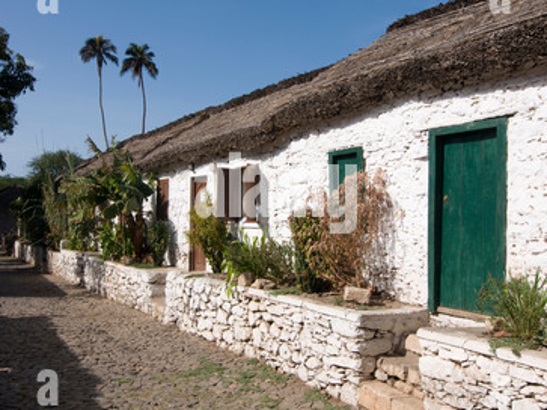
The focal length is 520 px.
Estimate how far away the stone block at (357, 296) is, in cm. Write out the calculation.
Edge pixels: (343, 294), (371, 296)
True span ≈ 28.1 cm
Span in pixels = √((371 - 343)² + (296 - 294)²) = 28 px
Distance = focal length × true span / span in pixels = 520 × 28.1 / 28 = 521.9 cm
